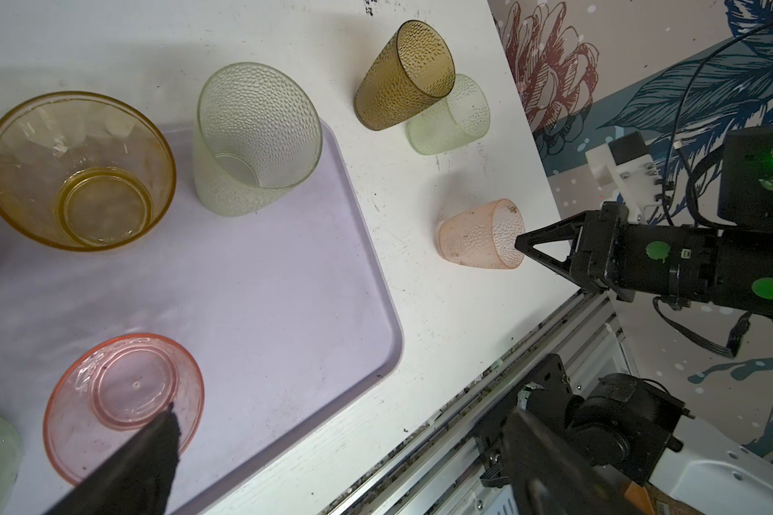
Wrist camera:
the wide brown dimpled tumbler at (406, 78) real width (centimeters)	6.9
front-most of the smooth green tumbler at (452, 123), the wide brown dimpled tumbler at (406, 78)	wide brown dimpled tumbler
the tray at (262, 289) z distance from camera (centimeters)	30.2
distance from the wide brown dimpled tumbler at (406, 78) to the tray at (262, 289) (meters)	0.225
